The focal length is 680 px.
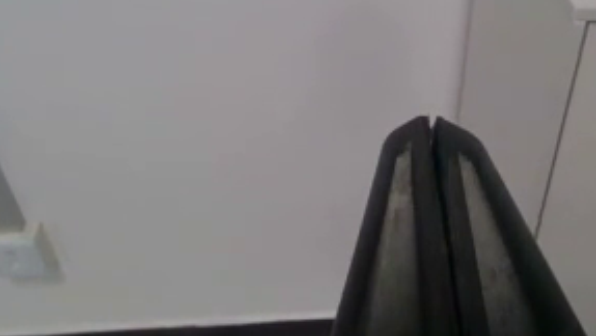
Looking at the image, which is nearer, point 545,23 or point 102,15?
point 545,23

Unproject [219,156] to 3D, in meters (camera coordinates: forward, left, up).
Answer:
(0.787, 0.087, 0.013)

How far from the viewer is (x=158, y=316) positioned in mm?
988

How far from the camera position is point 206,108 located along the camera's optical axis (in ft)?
2.439

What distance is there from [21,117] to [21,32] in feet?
0.344

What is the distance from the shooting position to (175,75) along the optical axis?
28.13 inches

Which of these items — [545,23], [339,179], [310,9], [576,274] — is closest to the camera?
[545,23]

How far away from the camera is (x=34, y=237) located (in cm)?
85.2

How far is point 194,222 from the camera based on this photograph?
86.1 centimetres

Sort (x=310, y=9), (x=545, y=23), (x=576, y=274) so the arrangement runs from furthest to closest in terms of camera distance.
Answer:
1. (x=310, y=9)
2. (x=576, y=274)
3. (x=545, y=23)

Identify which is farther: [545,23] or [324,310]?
[324,310]

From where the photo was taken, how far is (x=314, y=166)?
2.631ft

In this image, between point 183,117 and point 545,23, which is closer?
point 545,23

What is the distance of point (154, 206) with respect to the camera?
84.0cm

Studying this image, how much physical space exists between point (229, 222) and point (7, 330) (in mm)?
381

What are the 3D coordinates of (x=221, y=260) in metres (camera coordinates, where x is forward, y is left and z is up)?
(0.910, 0.098, -0.120)

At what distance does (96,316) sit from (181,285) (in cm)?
13.7

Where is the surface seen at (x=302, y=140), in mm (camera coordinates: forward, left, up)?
(774, -6, 32)

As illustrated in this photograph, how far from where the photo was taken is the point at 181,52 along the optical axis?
0.697 meters

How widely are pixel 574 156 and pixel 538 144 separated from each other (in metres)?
0.034

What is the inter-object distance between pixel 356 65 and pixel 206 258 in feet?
1.139

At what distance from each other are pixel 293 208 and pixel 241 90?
0.611 ft

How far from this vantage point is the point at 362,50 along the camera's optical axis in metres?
0.695
